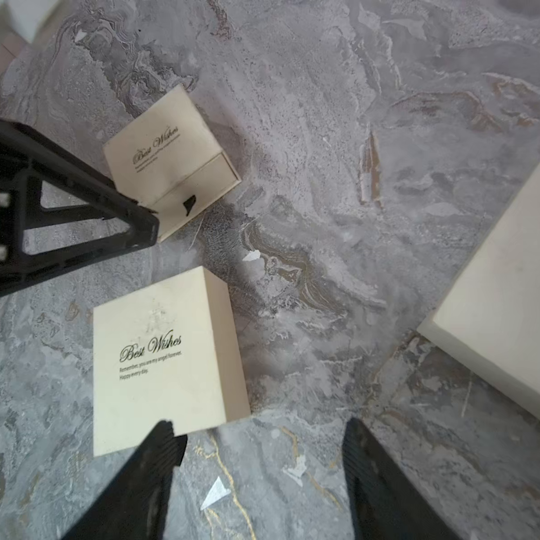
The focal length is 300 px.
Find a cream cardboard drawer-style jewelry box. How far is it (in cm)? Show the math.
Location: (171, 169)
Endpoints: (135, 118), (204, 209)
Size in the image = sqrt((204 - 135)**2 + (209 - 118)**2) = 114 px
Physical size ~ 8.4 cm
Distance = focal length * physical size / size in the image = 300 * 8.4 / 114 = 22.1 cm
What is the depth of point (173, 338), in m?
0.165
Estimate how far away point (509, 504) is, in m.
0.130
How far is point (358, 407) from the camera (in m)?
0.159
